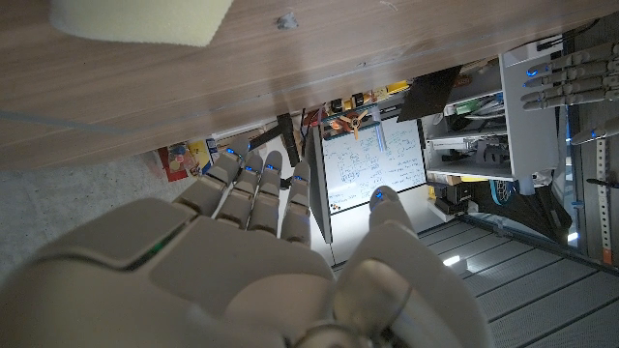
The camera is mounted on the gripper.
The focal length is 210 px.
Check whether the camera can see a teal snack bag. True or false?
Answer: False
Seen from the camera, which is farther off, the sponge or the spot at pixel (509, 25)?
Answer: Between the spot at pixel (509, 25) and the sponge, the one that lies farther from the camera is the spot at pixel (509, 25).
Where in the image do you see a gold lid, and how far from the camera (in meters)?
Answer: I don't see the gold lid anywhere in the frame.
